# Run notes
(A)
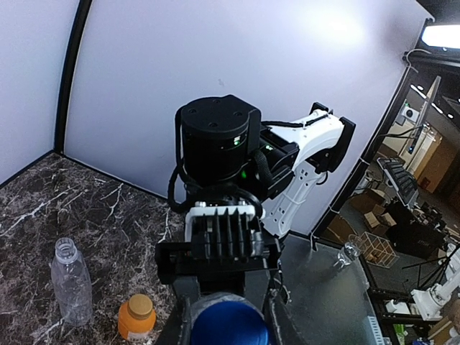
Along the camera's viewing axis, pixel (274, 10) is 560mm out.
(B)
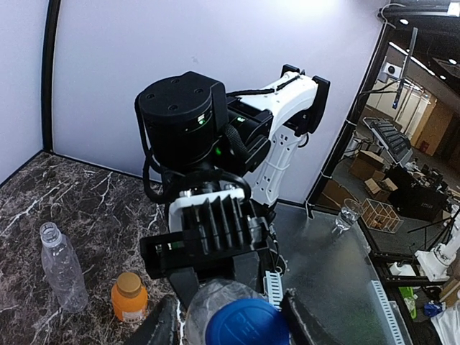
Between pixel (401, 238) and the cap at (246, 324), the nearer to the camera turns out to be the cap at (246, 324).
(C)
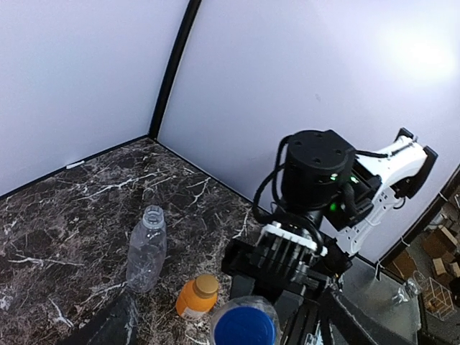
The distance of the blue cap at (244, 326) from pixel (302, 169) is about 138mm.
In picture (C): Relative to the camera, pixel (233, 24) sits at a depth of 692mm.
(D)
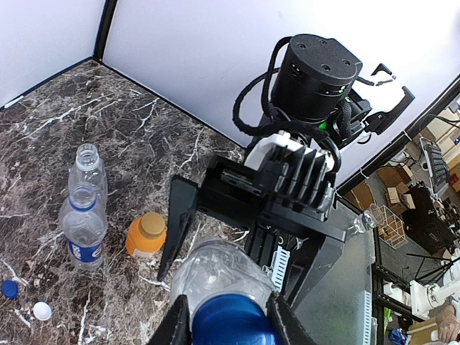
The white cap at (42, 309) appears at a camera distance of 278mm.
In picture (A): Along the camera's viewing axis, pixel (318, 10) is 544mm out.
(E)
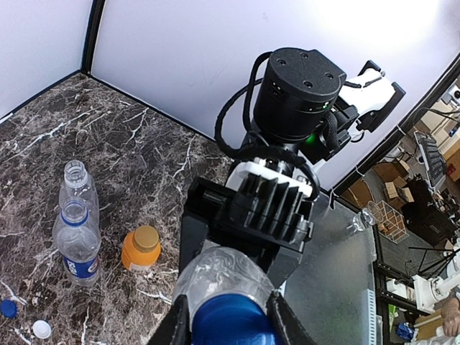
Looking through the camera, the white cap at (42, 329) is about 265mm away.
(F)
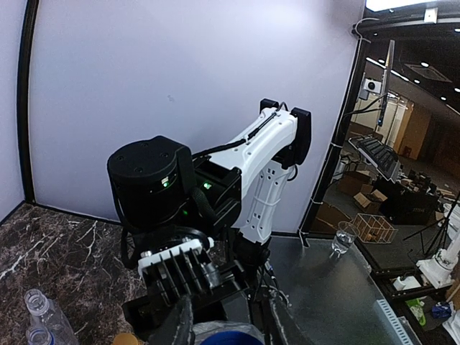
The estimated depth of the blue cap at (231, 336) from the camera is 78mm.
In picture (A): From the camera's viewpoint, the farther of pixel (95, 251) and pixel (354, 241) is pixel (354, 241).
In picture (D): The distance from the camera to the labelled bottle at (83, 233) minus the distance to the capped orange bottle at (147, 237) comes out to -103mm.
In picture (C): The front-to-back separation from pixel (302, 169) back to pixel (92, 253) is 252mm.
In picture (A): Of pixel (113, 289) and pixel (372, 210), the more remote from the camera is pixel (372, 210).
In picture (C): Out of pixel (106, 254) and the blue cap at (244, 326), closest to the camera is the blue cap at (244, 326).
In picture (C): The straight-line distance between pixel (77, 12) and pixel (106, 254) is 550mm.
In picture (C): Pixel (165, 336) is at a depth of 375mm.
